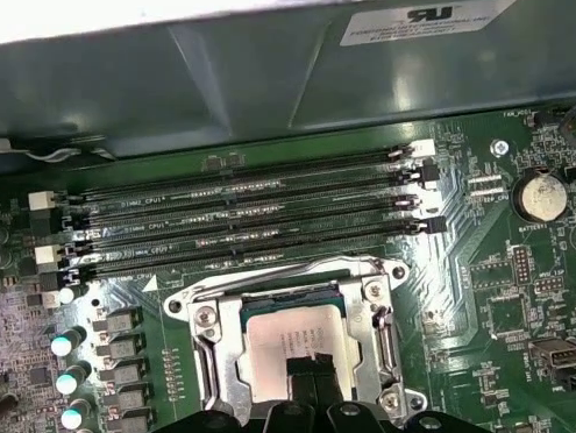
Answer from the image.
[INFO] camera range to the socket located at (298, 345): 18.7 centimeters
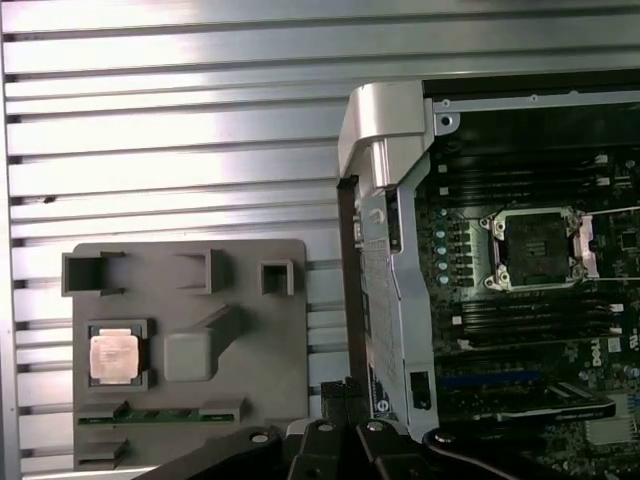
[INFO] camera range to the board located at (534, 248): 36.5 centimeters
